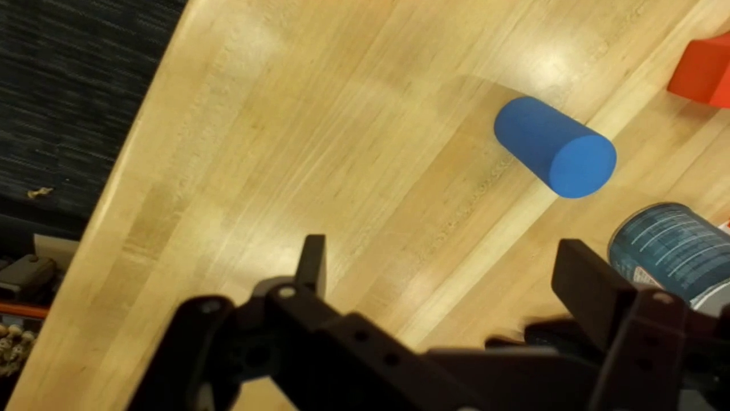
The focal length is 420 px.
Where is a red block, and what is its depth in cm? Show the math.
Position in the image: (701, 71)
Edge pixels: (698, 39), (698, 102)
Span in pixels = 102 − 39 = 63 px
Real span ≈ 4.0 cm
Depth = focal length × real span / span in pixels = 420 × 4.0 / 63 = 26.7 cm
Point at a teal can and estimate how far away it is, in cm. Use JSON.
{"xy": [673, 251], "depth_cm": 29.5}
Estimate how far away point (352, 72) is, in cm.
26.5
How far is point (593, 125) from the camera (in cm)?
29.6
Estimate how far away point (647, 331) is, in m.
0.09
